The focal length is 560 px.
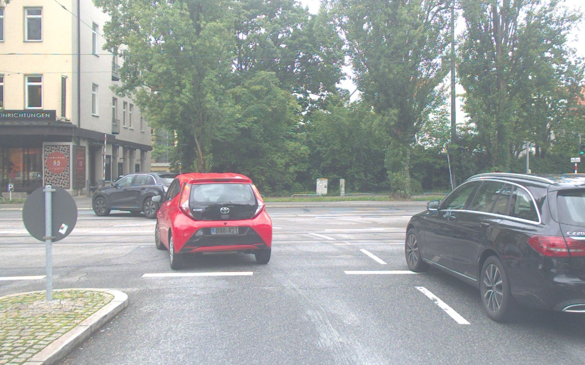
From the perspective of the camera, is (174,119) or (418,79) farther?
(174,119)

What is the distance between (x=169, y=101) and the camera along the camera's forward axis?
31009mm

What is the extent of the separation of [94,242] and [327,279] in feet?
21.2

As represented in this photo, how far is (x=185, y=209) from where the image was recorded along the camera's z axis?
8.34 meters

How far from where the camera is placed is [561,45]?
3420 cm

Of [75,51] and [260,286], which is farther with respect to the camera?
[75,51]

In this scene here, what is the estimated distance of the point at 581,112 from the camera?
37.9 meters

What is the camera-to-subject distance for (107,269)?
9051 mm

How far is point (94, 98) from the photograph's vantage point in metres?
42.7

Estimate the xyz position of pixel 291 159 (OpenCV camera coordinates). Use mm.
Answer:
(-60, -1532, 38334)

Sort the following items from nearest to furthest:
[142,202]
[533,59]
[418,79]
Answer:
[142,202], [418,79], [533,59]

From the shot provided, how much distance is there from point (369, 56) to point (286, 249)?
63.3 feet

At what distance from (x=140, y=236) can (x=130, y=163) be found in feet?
140

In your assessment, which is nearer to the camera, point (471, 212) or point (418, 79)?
point (471, 212)

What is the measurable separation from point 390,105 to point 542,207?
27.1 m

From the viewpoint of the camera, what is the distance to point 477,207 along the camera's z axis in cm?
685

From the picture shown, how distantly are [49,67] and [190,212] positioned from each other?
111 ft

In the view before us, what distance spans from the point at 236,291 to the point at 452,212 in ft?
9.83

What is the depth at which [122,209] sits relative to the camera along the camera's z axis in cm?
1984

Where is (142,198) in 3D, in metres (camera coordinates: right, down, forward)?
(-5.09, 0.53, 19.27)

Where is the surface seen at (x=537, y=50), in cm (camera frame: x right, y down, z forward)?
(1542, -797, 3471)

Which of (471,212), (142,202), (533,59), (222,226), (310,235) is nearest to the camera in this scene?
(471,212)

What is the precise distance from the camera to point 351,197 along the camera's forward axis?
107 ft
